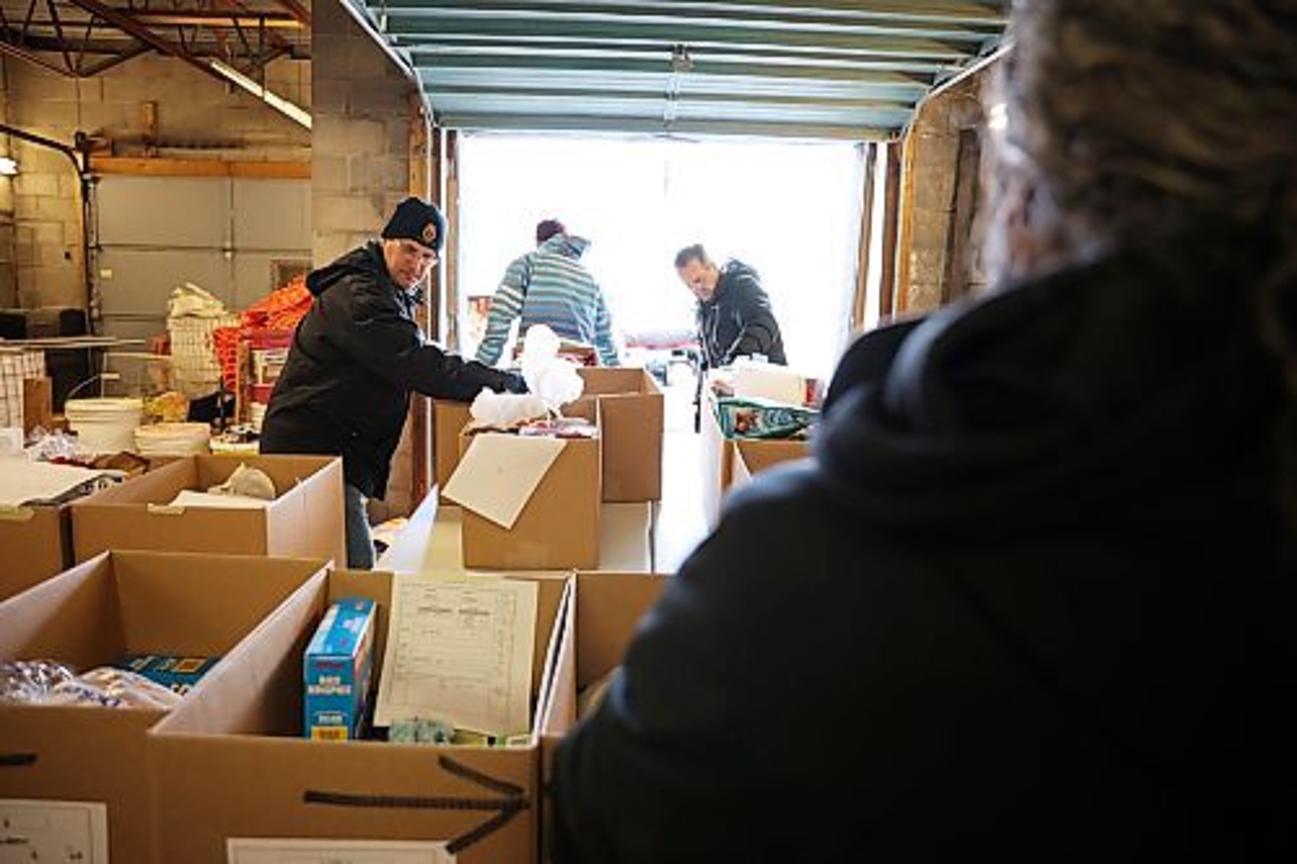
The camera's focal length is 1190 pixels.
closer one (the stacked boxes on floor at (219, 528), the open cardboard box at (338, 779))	the open cardboard box
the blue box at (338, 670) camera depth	1.5 metres
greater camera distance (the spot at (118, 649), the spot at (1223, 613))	the spot at (118, 649)
